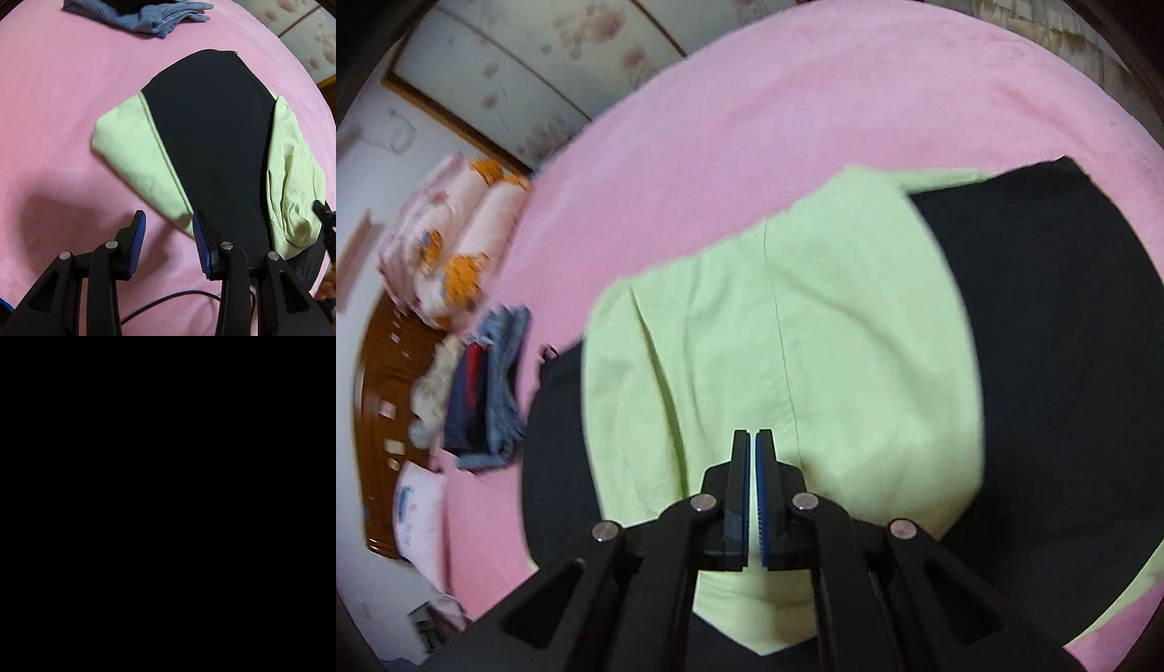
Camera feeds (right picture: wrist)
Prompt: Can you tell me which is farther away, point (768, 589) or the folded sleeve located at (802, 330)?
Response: The folded sleeve located at (802, 330)

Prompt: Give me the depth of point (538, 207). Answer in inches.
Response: 31.6in

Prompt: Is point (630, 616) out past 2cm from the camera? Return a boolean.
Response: True

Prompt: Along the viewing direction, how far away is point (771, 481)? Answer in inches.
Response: 3.4in

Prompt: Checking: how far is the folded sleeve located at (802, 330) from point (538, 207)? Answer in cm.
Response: 108.6cm

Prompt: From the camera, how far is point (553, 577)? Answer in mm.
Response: 46mm

